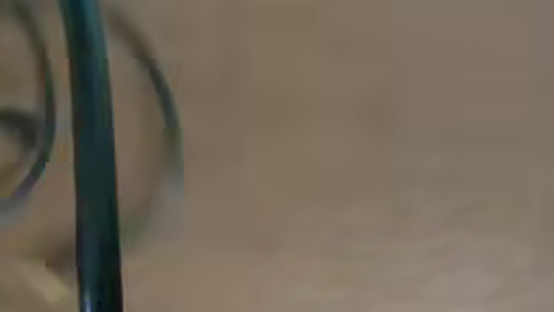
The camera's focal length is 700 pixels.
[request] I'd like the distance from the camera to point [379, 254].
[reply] Approximately 34.1 cm.
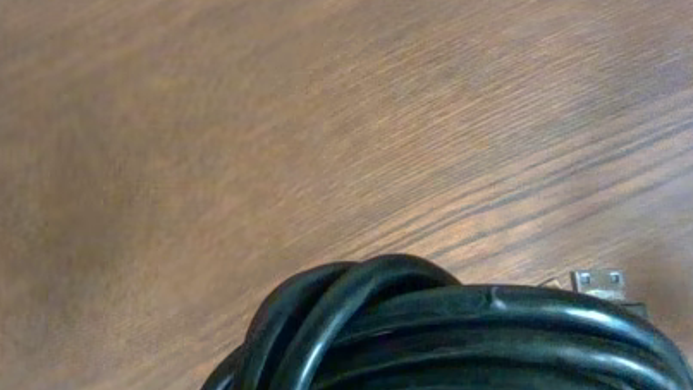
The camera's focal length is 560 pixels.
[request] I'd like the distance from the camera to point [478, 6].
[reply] Approximately 28.2 cm.
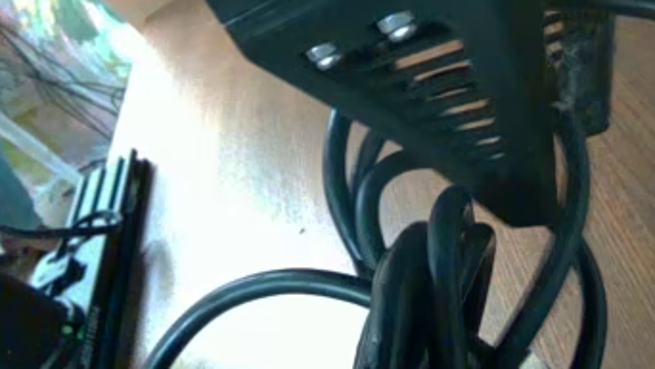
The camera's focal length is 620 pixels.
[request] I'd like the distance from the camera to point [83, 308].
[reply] Approximately 42.7 cm.
